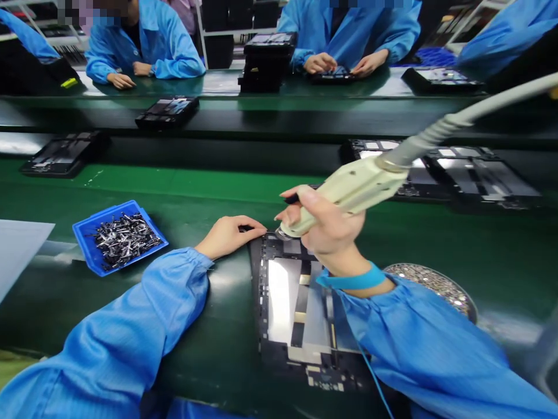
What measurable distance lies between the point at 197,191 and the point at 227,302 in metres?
0.29

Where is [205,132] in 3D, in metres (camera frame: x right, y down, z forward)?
(-0.327, -0.468, 0.784)

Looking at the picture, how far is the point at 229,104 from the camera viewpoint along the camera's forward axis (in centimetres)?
77.0

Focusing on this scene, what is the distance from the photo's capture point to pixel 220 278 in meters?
0.31

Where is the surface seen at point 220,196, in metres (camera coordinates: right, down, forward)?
(-0.123, -0.036, 0.377)

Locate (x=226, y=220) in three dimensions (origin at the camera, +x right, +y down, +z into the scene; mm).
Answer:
(-84, 24, 289)

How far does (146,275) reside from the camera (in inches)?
8.34

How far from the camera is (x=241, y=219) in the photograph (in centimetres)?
30.7

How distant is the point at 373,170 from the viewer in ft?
0.48

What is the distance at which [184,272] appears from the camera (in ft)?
0.71

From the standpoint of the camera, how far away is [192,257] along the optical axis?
23.8cm

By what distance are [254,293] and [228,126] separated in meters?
0.89

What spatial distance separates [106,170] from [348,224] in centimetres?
58.5

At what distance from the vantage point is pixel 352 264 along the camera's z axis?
21.7 cm

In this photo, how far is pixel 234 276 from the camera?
1.019 feet
